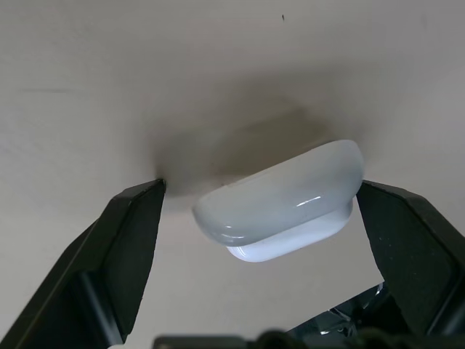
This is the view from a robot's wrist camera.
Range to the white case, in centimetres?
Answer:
7.8 centimetres
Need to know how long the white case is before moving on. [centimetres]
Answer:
4.8 centimetres
